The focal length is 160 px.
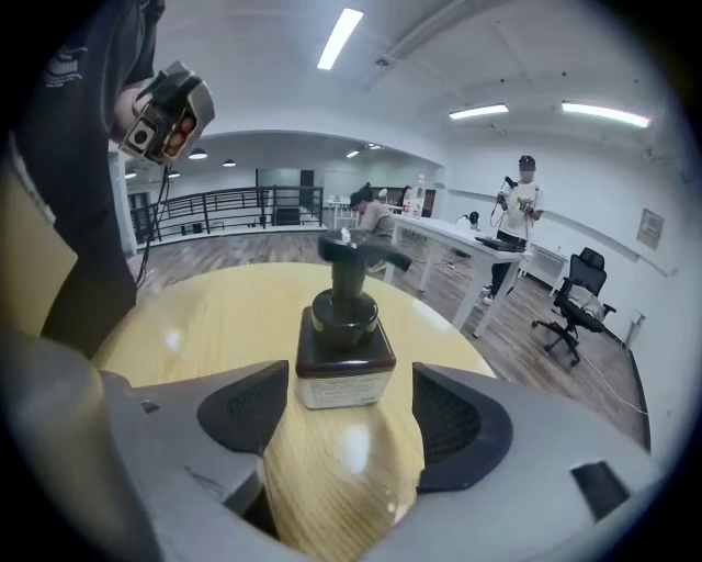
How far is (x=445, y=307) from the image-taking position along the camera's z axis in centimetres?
166.2

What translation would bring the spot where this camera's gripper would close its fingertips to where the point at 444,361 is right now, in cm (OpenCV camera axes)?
(15.4, 7.2, 10.7)

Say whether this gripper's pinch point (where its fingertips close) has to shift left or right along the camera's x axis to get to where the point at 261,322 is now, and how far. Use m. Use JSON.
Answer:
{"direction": "left", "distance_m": 0.133}

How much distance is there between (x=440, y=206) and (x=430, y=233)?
5.368 m

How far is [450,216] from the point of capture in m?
4.894

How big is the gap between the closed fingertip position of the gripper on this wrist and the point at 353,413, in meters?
0.103

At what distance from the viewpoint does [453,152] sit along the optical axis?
3.993 meters

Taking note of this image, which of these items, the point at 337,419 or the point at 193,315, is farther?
the point at 193,315

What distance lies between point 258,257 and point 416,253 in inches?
117.92

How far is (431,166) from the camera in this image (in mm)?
4929

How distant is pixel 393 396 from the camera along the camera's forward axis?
0.555 feet

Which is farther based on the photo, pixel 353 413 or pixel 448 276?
pixel 448 276

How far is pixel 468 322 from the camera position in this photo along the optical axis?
1.452 metres

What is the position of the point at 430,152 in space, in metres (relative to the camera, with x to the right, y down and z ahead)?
(2.489, -3.783, 3.960)

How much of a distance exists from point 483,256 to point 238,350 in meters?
0.965

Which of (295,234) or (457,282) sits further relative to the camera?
(295,234)

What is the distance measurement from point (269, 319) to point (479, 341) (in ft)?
5.633

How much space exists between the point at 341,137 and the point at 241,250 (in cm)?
337.8

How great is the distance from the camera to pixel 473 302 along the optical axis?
79.2 cm

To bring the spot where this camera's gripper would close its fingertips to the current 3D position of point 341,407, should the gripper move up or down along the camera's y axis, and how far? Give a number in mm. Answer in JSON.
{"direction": "down", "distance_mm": 88}

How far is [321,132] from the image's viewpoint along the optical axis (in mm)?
3007

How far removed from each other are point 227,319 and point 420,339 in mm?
323

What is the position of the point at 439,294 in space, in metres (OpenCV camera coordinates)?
(1.137, 0.201, 1.897)

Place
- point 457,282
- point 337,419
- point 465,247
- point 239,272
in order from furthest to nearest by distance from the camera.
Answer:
point 457,282 > point 465,247 > point 239,272 > point 337,419

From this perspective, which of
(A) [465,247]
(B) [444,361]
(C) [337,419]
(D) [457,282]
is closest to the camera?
(C) [337,419]

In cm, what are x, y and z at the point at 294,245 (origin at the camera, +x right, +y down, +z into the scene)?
(-102.3, -64.3, 311.1)

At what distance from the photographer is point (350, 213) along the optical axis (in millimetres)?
3006
